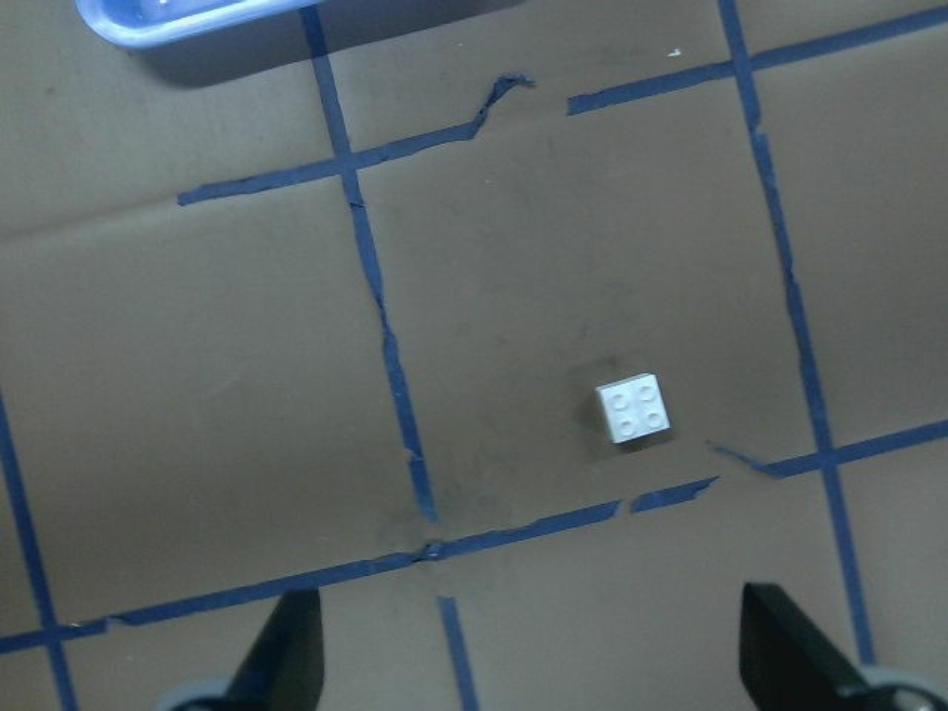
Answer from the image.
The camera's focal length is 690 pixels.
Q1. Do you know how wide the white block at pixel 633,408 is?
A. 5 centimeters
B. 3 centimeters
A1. B. 3 centimeters

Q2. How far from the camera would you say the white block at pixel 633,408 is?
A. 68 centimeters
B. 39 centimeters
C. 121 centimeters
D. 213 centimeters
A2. B. 39 centimeters

